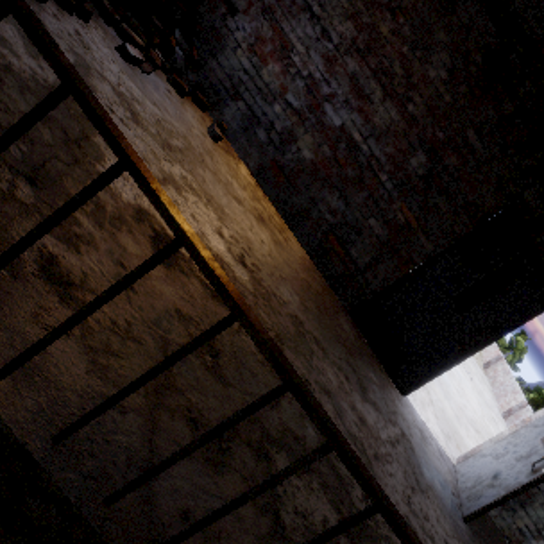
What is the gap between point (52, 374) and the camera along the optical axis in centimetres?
219

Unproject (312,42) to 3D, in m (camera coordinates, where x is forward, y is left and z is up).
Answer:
(6.34, -0.46, 2.42)

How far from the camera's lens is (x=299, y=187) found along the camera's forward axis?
21.6ft

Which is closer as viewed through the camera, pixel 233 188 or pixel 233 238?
pixel 233 238

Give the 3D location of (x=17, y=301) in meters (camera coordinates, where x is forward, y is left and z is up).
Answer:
(2.30, 0.92, -0.12)

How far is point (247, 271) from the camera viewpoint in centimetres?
463

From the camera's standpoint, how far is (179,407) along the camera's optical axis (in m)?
2.70

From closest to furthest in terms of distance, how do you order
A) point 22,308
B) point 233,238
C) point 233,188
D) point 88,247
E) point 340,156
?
point 22,308, point 88,247, point 233,238, point 233,188, point 340,156

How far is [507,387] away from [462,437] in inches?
392

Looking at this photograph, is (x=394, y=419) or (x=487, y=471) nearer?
(x=394, y=419)

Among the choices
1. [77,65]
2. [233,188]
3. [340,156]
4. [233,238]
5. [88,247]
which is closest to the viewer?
[88,247]

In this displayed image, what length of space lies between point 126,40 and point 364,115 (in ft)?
7.89

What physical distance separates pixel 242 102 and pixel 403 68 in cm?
178

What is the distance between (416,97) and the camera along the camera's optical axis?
6.16m

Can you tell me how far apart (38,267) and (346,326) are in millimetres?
4134

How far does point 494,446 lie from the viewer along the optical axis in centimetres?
640

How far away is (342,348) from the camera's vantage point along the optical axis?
18.3 feet

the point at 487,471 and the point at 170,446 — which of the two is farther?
the point at 487,471

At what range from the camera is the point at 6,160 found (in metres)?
2.84

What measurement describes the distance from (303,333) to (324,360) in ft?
1.01

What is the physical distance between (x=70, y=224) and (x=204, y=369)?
955 mm

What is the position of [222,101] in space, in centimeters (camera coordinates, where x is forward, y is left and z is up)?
(666, 49, 185)

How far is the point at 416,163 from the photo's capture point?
625 centimetres
